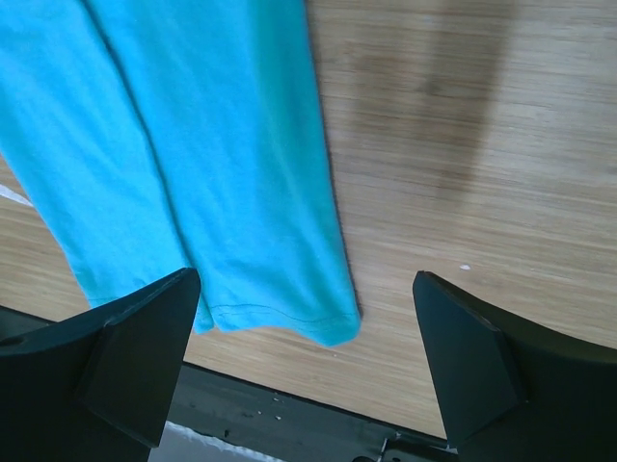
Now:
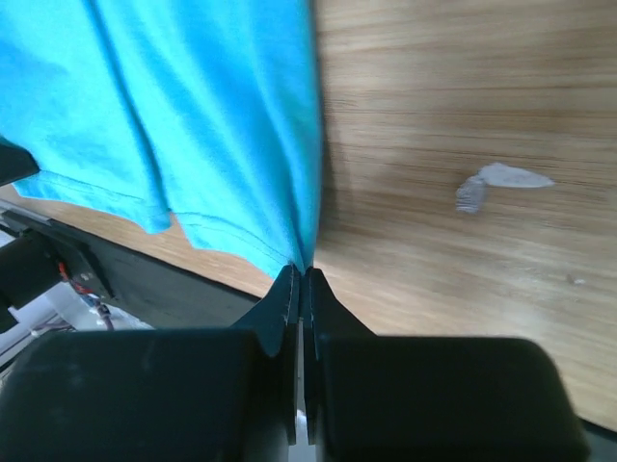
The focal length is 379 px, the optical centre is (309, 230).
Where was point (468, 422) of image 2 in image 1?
on the gripper
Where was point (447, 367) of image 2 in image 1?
on the gripper
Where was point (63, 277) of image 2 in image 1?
out of view
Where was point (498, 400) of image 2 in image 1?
on the gripper
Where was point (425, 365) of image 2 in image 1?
on the gripper
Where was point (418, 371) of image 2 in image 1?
on the gripper
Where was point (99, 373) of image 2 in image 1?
on the gripper
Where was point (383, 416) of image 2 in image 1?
on the gripper
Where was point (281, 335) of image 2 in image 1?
on the gripper
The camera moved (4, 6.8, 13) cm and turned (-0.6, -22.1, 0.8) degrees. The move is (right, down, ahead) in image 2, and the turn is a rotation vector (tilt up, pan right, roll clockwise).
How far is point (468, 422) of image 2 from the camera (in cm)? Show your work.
In image 1: it moves with the camera, so can't triangulate
Depth by eye ≈ 3.0 cm
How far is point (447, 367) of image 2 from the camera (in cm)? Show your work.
In image 1: it moves with the camera, so can't triangulate
Depth by eye ≈ 3.3 cm
